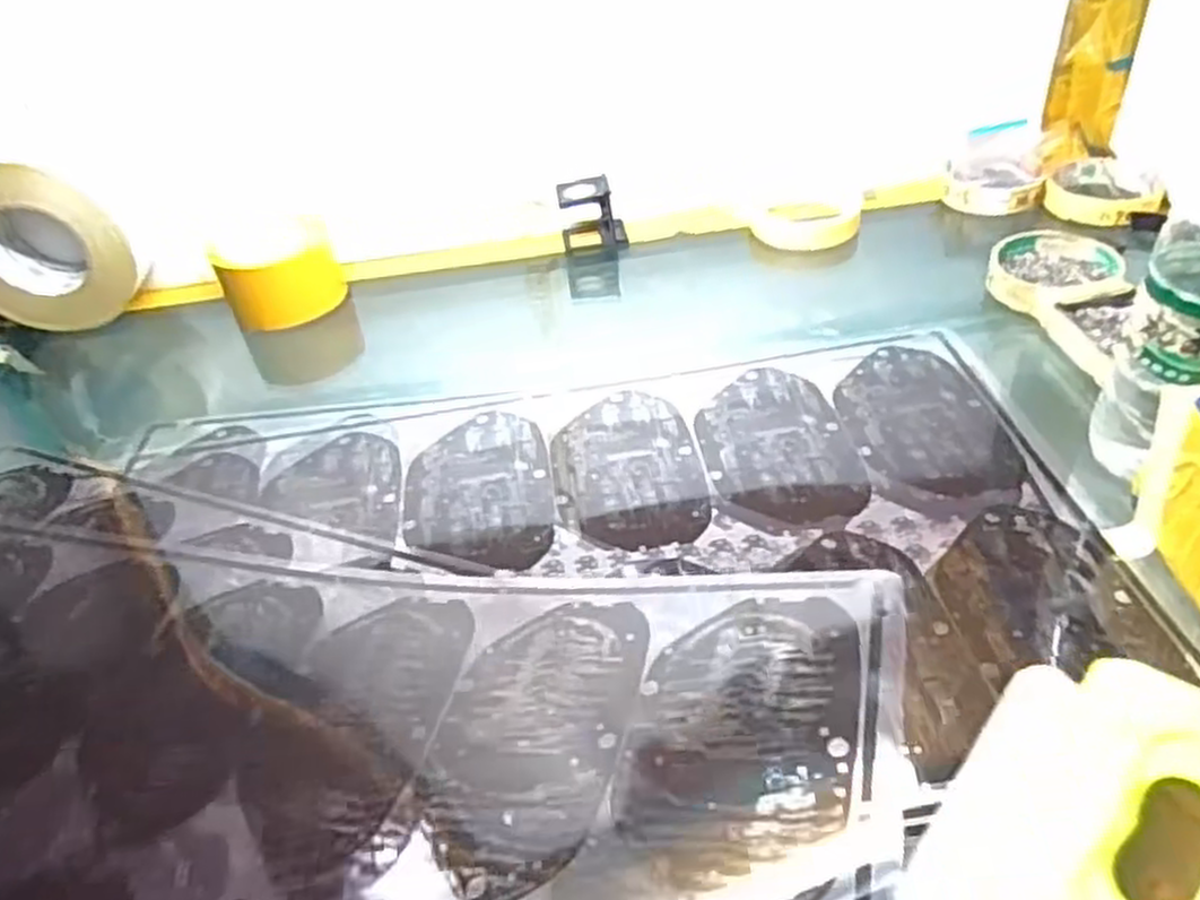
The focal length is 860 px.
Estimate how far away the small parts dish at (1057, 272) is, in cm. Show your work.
Edge pixels: (985, 286), (1120, 253)
True size ≈ 9.9 cm
Apparent size = √((1120 - 985)² + (286 - 253)²) = 139 px
Depth = focal length × true size / apparent size = 860 × 9.9 / 139 = 61.3 cm
